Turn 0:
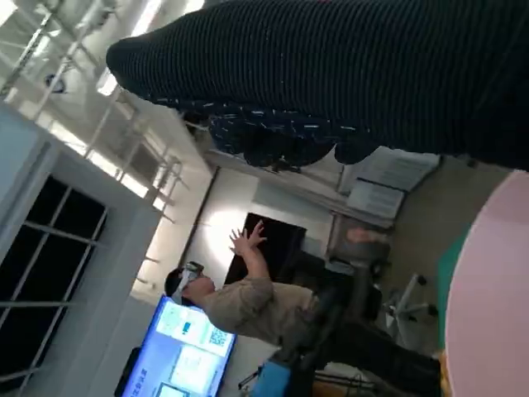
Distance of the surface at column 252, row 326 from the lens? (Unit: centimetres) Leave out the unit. 128
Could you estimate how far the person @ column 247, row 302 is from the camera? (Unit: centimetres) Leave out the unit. 124
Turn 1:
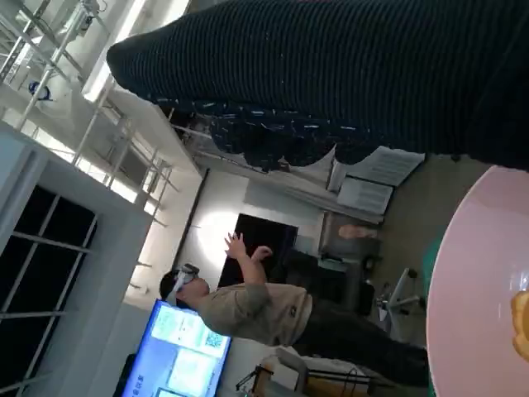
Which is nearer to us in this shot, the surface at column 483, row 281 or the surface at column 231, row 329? surface at column 483, row 281
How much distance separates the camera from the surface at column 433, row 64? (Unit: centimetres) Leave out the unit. 6
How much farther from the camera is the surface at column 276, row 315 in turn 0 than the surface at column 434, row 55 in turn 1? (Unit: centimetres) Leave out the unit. 119
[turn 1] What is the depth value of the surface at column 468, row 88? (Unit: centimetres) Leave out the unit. 6
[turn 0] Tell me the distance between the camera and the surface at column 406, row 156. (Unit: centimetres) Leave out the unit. 243
